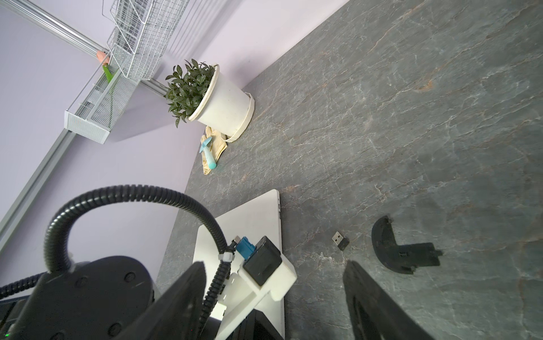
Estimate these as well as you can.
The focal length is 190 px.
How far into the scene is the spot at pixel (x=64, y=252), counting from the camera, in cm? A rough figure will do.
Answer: Roughly 10 cm from the viewpoint.
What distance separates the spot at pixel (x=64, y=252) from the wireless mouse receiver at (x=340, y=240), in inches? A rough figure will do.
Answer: It's about 10 in.
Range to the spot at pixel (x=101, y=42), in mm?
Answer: I'd say 659 mm.
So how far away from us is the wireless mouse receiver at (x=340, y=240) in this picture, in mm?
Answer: Approximately 245 mm.
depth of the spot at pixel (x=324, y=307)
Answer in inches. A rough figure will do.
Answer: Close to 9 in.
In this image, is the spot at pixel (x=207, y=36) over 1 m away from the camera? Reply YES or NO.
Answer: NO
